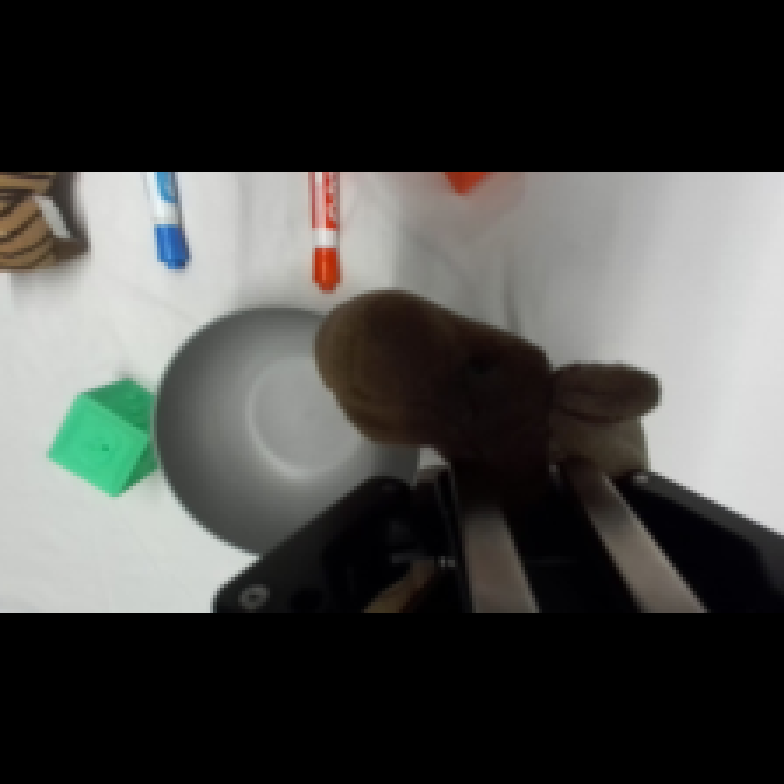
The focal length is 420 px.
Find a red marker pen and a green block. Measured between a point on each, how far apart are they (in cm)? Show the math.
Red marker pen: pixel (323, 274), depth ≈ 29.4 cm
Green block: pixel (103, 439), depth ≈ 29.0 cm
Gap across the image ≈ 18.9 cm
Depth gap = 29.4 - 29.0 = 0.4 cm
Total distance = sqrt(gap across the image^2 + depth gap^2) = sqrt(18.9^2 + 0.4^2) = 18.9 cm
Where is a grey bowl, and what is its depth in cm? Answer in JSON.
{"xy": [250, 442], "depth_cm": 32.9}
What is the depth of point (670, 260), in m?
0.292
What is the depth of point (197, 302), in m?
0.314
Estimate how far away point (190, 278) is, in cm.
31.0
